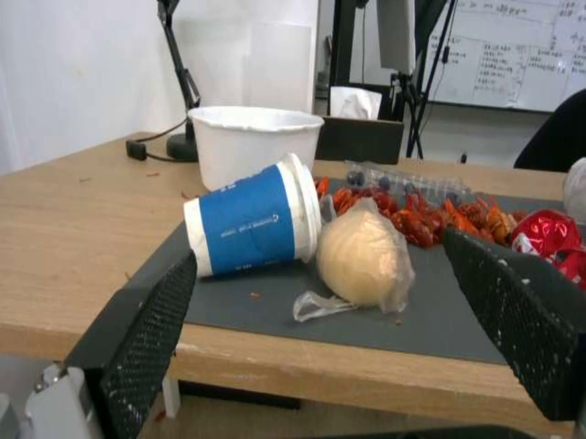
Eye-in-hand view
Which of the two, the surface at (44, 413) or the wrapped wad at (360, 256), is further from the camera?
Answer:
the wrapped wad at (360, 256)
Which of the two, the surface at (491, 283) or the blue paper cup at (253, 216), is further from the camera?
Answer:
the blue paper cup at (253, 216)
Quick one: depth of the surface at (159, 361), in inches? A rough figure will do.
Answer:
about 3 in
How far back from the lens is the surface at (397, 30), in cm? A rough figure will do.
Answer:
about 127 cm
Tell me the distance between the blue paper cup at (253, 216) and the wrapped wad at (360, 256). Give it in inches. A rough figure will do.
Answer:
about 4 in
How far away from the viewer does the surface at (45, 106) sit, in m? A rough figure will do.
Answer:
about 0.87 m
